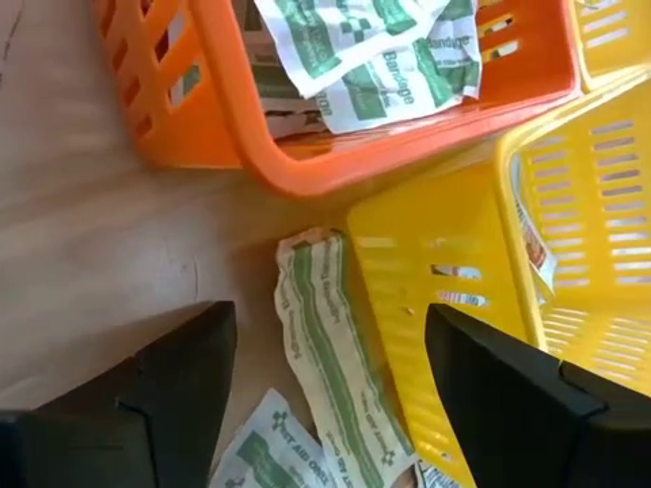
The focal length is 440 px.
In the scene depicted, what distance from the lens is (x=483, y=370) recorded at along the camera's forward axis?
0.264ft

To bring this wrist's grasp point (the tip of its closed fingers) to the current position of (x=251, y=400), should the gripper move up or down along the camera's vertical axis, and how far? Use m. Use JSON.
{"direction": "down", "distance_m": 0.020}

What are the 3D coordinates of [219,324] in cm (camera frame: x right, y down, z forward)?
(-2.2, 1.7, 8.8)

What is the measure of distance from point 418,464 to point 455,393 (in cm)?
7.6

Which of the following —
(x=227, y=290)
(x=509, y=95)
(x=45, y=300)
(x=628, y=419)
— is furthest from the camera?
(x=509, y=95)

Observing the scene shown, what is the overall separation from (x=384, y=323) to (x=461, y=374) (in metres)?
0.046

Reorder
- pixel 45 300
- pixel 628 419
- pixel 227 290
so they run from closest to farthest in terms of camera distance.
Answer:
pixel 628 419, pixel 45 300, pixel 227 290

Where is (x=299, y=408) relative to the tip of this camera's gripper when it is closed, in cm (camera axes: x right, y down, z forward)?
(-0.8, 2.5, 1.0)

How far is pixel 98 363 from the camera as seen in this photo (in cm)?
8.5

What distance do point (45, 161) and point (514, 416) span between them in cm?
9.5

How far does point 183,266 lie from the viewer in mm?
99

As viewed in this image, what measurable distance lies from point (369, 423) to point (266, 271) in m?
0.058

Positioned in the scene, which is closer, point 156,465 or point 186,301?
point 156,465

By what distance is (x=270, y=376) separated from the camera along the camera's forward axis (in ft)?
0.373

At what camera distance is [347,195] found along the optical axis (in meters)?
0.135

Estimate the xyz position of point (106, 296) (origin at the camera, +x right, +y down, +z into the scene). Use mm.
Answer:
(-45, 11, 87)

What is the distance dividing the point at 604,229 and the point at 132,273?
20.4 cm

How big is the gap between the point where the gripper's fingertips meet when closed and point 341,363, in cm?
2.6

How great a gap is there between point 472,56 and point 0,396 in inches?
4.99

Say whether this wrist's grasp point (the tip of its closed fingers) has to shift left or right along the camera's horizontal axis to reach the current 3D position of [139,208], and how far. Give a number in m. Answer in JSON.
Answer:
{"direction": "left", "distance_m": 0.042}

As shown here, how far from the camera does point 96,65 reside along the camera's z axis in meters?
0.088

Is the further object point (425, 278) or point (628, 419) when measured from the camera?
point (425, 278)

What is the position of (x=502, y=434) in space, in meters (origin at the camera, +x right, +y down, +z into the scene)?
(0.030, 0.032, 0.076)

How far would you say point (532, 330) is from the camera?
10.0 centimetres

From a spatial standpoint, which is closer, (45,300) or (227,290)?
(45,300)

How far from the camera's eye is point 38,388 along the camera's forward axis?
0.255 ft

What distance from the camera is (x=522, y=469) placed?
0.071 metres
